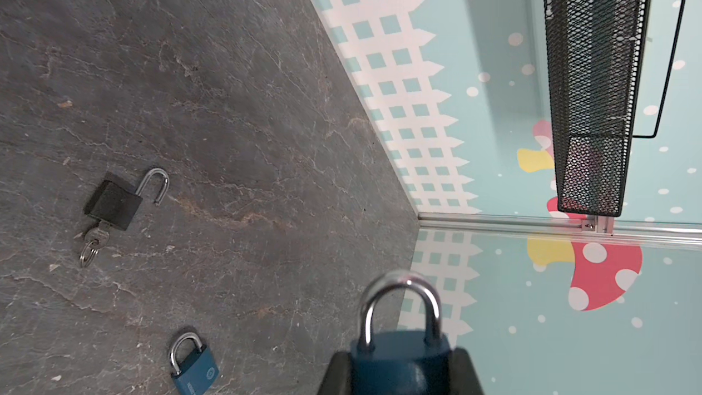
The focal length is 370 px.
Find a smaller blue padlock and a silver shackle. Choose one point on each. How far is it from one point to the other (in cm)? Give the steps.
Smaller blue padlock: pixel (195, 373), depth ~ 36.1 cm
Silver shackle: pixel (392, 280), depth ~ 8.9 cm
Gap across the image ~ 25.3 cm
Depth gap = 36.1 - 8.9 = 27.2 cm
Straight-line distance = sqrt(gap across the image**2 + depth gap**2) = sqrt(25.3**2 + 27.2**2) = 37.1 cm
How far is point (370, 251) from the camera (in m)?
0.721
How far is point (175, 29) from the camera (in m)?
0.360
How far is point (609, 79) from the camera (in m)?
0.530
